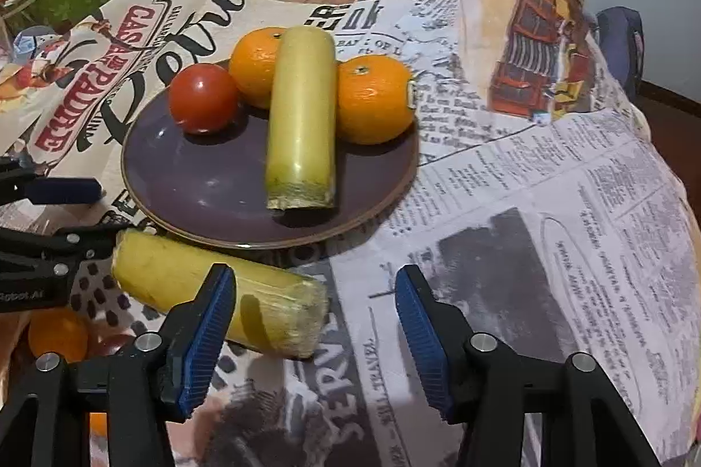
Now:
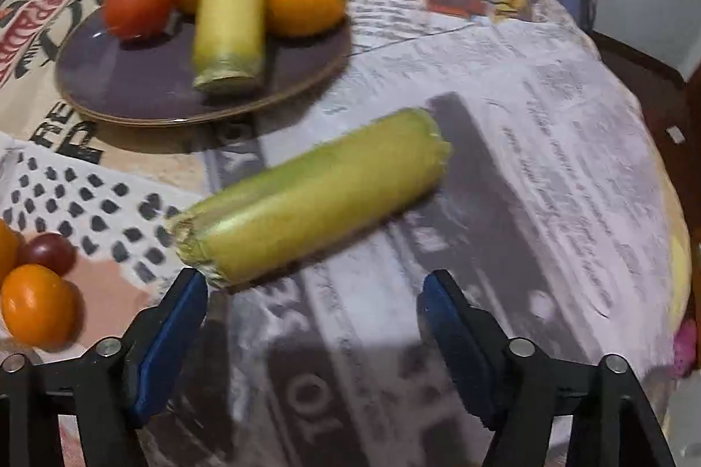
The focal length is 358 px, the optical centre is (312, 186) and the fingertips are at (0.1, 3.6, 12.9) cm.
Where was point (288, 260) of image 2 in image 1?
[352, 384]
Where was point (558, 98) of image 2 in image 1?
[611, 205]
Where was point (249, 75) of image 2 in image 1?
[323, 204]
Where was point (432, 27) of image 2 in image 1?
[495, 130]
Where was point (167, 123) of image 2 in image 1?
[240, 246]
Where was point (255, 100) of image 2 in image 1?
[328, 226]
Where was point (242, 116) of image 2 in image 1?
[315, 242]
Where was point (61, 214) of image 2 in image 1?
[134, 314]
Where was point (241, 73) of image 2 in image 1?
[315, 203]
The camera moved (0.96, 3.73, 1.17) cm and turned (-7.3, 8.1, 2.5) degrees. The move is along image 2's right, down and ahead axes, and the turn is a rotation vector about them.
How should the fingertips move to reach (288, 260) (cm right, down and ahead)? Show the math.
In image 1: (352, 384)
Lens distortion: too large to triangulate
Depth ~ 12.9 cm
Right of the camera = (x - centre x) * depth / focal length = (288 - 312) * 12.9 / 358 = -0.9 cm
Down from the camera = (y - centre y) * depth / focal length = (260 - 186) * 12.9 / 358 = 2.7 cm
From the fingertips = (right, down, depth) - fingertips = (-0.9, 2.7, 12.9) - (0.1, 3.6, 12.9) = (-1.0, -0.9, 0.0) cm
Between the fingers? yes
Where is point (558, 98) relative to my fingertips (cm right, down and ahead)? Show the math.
In image 1: (611, 205)
Lens distortion: too large to triangulate
Depth ~ 18.7 cm
Right of the camera ~ 15.9 cm
Down from the camera ~ -5.7 cm
From the fingertips = (right, down, depth) - fingertips = (15.9, -5.7, 18.7) - (0.1, 3.6, 12.9) = (15.8, -9.3, 5.8) cm
Between the fingers? no
